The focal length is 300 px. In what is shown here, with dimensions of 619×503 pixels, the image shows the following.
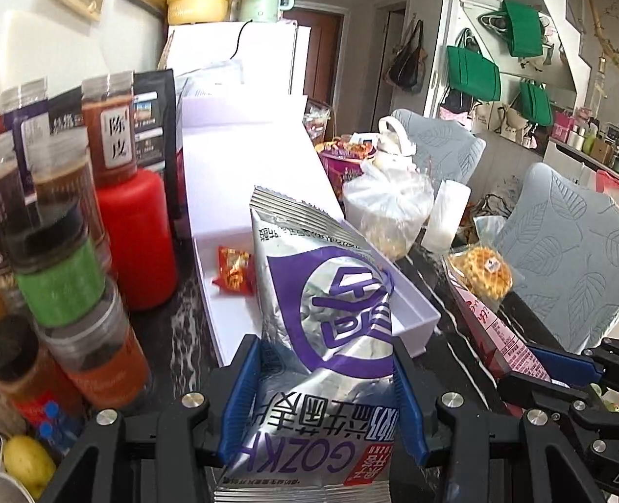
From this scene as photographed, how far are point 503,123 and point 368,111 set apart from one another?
1542mm

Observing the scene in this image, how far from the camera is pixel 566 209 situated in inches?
20.69

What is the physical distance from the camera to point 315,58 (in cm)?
331.7

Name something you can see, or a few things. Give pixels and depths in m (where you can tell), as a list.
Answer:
- lemon (29, 464)
- red canister (137, 236): 0.279 m
- red wrapped snack (233, 271): 0.361 m
- open white box (411, 320)

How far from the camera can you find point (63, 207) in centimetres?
15.0

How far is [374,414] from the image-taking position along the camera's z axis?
0.082 m

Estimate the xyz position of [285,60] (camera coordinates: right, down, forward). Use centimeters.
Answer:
(-9.2, -68.8, 92.5)

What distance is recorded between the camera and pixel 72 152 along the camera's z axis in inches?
6.80

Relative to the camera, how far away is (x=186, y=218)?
451 millimetres

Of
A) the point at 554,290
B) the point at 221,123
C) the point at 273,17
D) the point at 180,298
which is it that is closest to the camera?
the point at 180,298

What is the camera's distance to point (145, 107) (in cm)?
33.0

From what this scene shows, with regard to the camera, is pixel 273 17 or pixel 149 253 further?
pixel 273 17

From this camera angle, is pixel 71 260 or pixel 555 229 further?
pixel 555 229

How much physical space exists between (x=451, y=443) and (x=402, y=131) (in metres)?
0.607

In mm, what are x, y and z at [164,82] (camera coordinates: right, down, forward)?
(-204, -238, 338)

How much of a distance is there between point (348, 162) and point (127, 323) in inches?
19.49

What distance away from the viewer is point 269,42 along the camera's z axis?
2.845 feet

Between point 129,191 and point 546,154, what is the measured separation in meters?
1.983
